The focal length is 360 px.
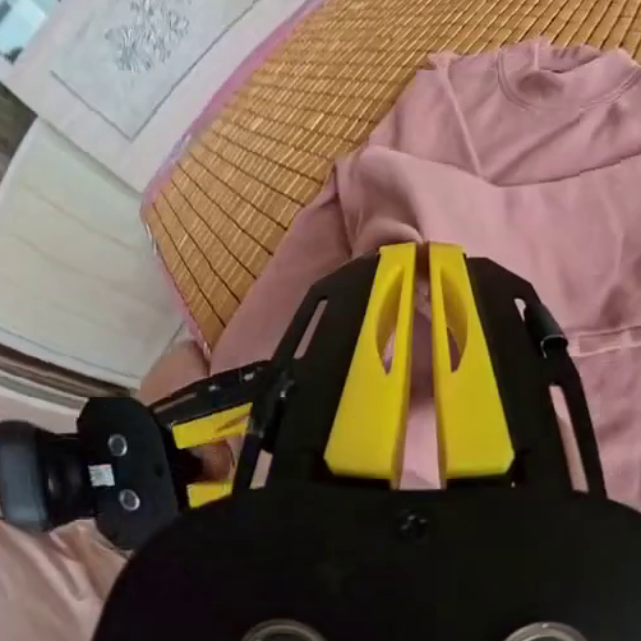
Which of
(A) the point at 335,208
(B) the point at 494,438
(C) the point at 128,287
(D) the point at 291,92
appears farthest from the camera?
(C) the point at 128,287

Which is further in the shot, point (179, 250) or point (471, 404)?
point (179, 250)

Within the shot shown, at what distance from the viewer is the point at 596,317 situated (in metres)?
0.26

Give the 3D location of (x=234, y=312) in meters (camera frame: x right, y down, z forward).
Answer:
(-0.134, -0.010, 0.563)

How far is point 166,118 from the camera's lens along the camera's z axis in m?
1.00

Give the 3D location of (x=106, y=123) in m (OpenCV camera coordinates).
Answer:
(-0.703, -0.548, 0.932)

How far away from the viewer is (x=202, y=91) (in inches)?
39.23

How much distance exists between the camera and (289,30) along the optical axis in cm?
87.8

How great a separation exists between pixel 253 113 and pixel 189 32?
463 mm

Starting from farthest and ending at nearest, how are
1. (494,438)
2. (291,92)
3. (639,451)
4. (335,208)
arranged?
(291,92)
(335,208)
(639,451)
(494,438)

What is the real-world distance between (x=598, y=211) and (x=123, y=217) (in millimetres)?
1482

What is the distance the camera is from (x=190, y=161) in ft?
2.94

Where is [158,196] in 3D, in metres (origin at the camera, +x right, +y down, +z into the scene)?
(-0.473, -0.323, 0.952)

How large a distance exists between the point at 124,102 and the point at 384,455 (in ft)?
4.11

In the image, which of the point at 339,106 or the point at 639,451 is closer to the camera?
the point at 639,451

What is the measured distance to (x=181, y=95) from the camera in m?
0.98

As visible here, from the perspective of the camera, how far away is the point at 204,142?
88.5cm

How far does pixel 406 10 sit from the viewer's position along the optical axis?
57.3cm

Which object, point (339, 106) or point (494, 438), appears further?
point (339, 106)

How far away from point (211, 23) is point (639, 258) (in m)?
1.26

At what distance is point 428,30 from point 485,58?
21.7cm

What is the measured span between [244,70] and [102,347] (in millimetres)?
1289

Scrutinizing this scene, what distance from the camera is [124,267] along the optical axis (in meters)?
1.41
